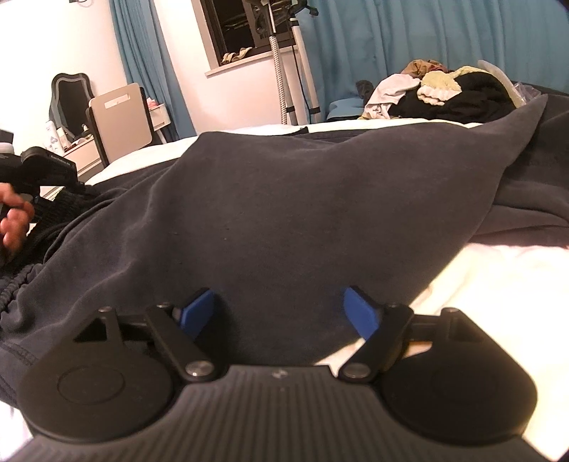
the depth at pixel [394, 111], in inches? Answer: 33.1 inches.
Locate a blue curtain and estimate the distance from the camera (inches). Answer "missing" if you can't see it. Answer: [427, 43], 35.2 inches
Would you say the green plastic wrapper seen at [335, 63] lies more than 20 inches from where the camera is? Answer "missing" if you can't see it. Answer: missing
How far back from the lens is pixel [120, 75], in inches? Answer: 57.4 inches.
